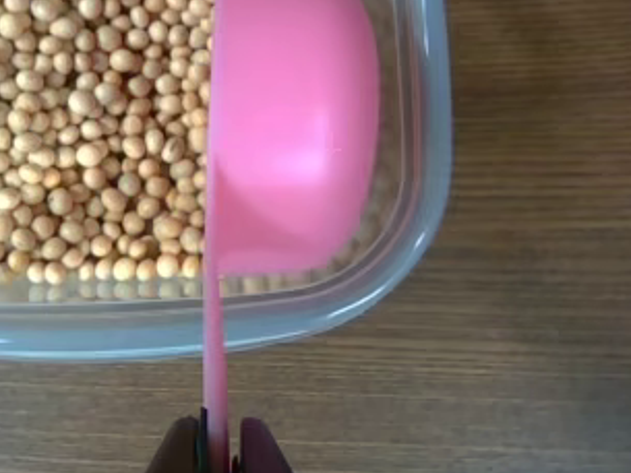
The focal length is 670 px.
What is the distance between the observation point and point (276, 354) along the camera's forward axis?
0.23 m

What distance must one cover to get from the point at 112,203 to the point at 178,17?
0.06 meters

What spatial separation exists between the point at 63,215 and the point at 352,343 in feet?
0.34

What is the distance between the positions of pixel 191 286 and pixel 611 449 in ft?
0.51

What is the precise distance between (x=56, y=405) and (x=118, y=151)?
93 mm

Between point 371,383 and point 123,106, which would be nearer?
point 123,106

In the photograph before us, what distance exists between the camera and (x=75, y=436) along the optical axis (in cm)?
21.9

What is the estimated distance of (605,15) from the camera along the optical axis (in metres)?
0.23

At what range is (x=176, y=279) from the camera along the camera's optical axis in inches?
6.88

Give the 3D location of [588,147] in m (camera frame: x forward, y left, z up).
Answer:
(0.234, -0.089, 0.030)

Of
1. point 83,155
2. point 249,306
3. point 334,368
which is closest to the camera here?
point 249,306

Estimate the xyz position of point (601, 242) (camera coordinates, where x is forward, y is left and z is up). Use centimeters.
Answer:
(23.5, -9.2, -0.2)

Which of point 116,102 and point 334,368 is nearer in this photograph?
point 116,102

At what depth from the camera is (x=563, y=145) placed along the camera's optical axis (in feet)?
0.77

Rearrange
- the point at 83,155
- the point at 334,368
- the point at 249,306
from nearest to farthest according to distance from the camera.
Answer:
1. the point at 249,306
2. the point at 83,155
3. the point at 334,368

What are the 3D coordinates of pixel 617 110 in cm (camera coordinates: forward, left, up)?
(23.5, -9.8, 4.2)

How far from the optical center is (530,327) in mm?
234

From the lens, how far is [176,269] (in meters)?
0.18

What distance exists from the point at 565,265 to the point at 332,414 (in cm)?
9.1

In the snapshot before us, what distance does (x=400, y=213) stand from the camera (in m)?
0.16

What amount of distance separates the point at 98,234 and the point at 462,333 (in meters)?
0.12

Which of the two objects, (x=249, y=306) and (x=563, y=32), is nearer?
(x=249, y=306)

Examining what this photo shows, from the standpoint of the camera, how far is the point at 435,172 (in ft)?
0.52
